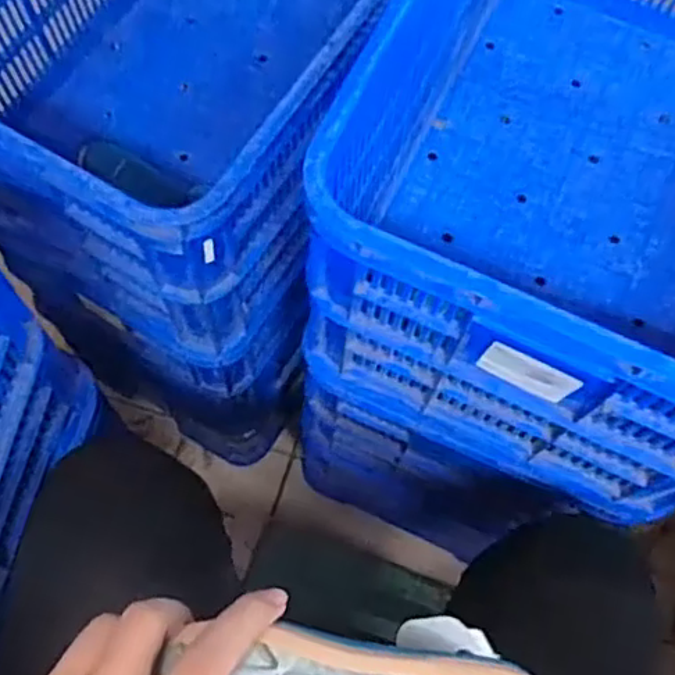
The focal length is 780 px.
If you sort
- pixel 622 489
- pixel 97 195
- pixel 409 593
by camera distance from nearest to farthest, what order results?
1. pixel 97 195
2. pixel 622 489
3. pixel 409 593

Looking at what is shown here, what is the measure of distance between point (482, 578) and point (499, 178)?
486 millimetres

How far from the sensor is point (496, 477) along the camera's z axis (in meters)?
0.984

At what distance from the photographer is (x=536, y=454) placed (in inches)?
30.18

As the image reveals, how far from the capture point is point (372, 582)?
125.6 cm

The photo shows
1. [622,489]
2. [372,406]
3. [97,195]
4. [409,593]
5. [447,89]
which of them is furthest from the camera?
[409,593]

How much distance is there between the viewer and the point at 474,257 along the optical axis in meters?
0.899

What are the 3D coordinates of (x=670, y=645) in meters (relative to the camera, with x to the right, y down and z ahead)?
(0.573, 0.534, 1.327)

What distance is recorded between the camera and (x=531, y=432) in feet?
2.375

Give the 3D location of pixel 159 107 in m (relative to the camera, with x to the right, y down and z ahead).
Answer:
(-0.232, -0.294, 1.032)

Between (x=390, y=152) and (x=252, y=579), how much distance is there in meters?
0.806

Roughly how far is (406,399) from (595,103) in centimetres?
46.7

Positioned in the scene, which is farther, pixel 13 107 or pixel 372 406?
pixel 13 107

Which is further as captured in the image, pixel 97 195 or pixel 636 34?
pixel 636 34

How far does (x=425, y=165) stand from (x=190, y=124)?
31.9cm

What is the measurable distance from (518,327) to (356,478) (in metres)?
0.746

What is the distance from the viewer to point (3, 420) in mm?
631

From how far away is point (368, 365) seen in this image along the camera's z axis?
2.569 feet

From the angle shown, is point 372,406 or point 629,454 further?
point 372,406

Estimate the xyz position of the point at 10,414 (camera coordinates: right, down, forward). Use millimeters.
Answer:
(-268, 65, 634)

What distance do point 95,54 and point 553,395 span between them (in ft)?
2.479

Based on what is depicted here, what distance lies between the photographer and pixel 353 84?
0.584m

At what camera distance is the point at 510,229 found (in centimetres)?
91.3
